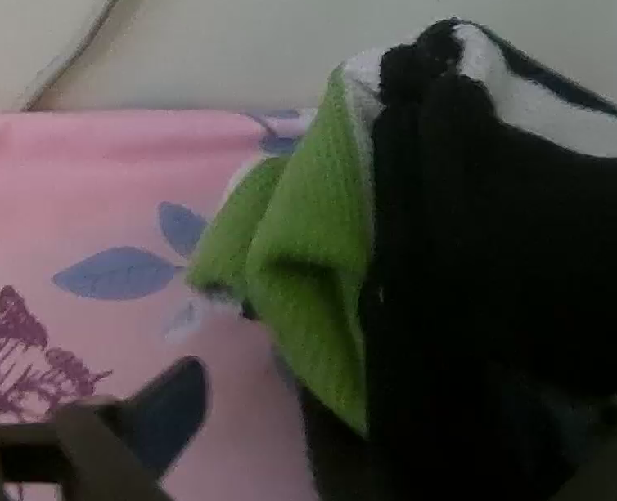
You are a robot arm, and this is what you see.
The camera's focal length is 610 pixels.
**Which object, point (x=6, y=144) or point (x=212, y=50), has more distance to the camera?
Options: point (x=6, y=144) | point (x=212, y=50)**
point (x=212, y=50)

**How much distance separates the camera from point (x=74, y=449)?
Options: 8.4 centimetres | 5.5 centimetres**
8.4 centimetres

**How far apart are point (x=74, y=449) and point (x=96, y=266) in real space, point to point?
Options: 13.6 centimetres | 8.3 centimetres | 22.4 centimetres | 36.8 centimetres**
13.6 centimetres

**Tell me the distance from the camera to point (x=197, y=208).
Options: 24.8 centimetres | 15.4 centimetres | 64.5 centimetres | 40.0 centimetres**
24.8 centimetres

**Is point (x=240, y=418) more in the foreground than point (x=204, y=134)?
Options: No | Yes**
Yes

